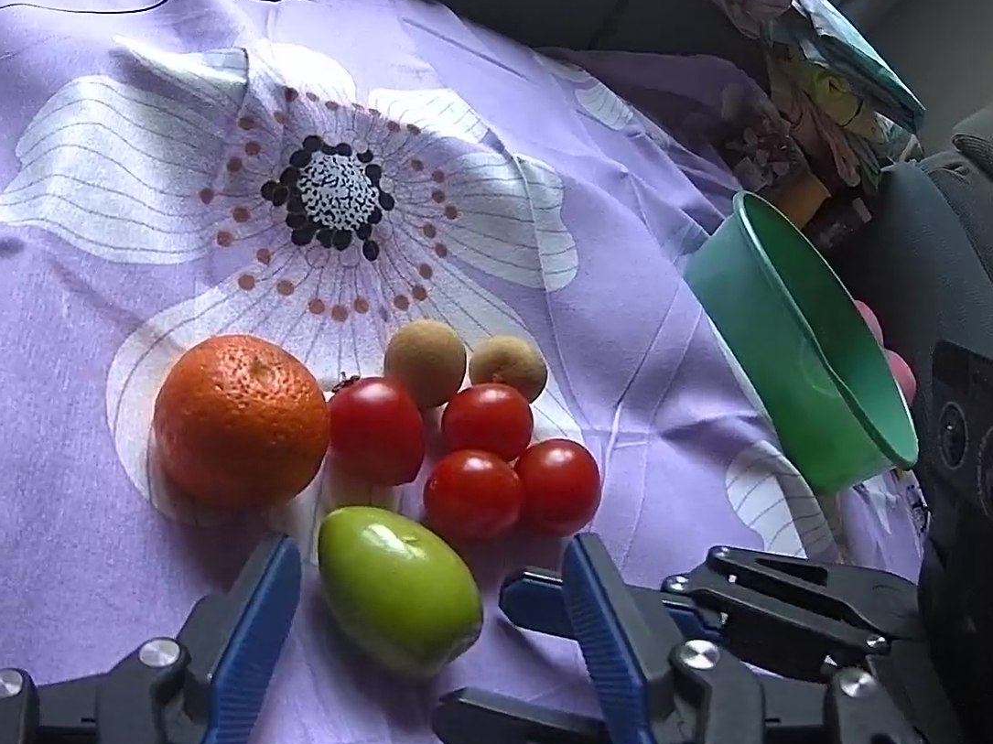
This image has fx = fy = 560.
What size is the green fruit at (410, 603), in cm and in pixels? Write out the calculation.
Actual size ≈ 4.4 cm
Endpoints: (320, 523), (465, 652)
Size in the image = sqrt((465 - 320)^2 + (652 - 523)^2) = 194 px
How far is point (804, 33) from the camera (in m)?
0.517
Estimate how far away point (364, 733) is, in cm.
10.9
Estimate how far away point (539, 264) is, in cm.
23.2
